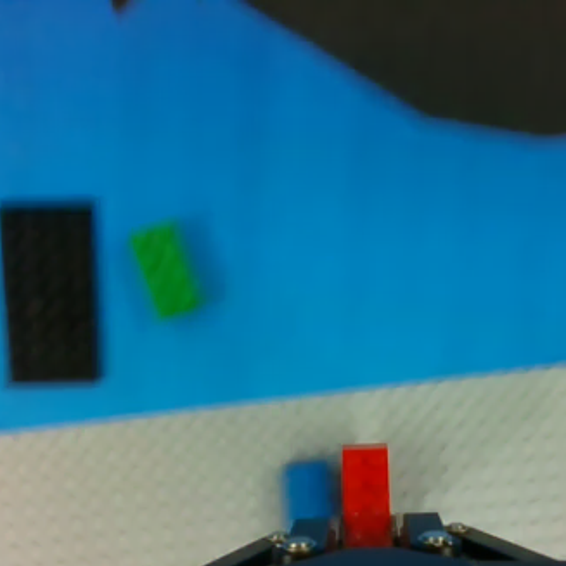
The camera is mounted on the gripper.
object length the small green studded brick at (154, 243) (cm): 3
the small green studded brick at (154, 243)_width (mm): 15
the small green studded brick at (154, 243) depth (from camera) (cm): 27
